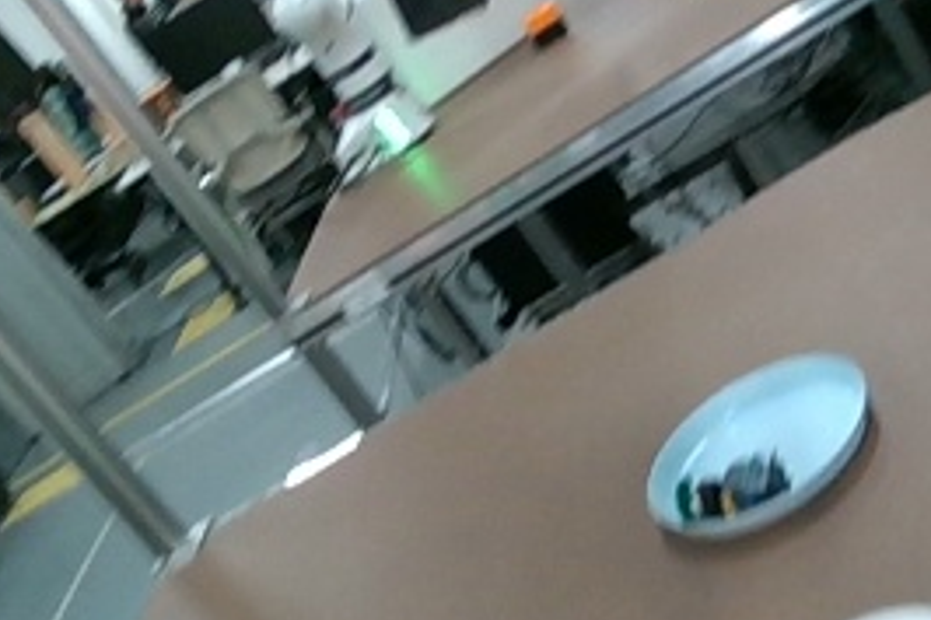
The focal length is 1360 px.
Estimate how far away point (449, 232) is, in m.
2.13
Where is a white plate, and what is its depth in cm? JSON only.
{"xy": [796, 408], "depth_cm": 103.4}
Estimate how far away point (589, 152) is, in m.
2.10
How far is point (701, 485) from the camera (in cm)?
101.2
